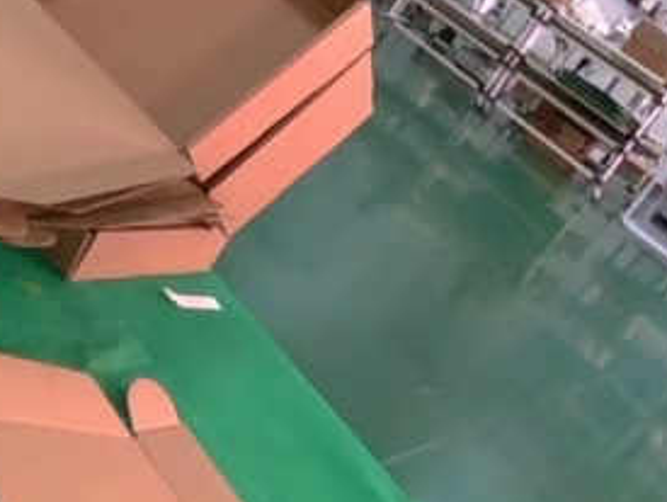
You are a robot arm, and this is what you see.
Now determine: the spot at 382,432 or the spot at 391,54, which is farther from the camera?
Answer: spot at 391,54
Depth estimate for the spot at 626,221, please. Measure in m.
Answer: 5.30
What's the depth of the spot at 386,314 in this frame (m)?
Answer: 2.82
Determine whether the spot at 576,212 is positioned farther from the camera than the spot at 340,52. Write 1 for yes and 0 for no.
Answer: 1
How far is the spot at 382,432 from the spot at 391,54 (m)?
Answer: 4.00
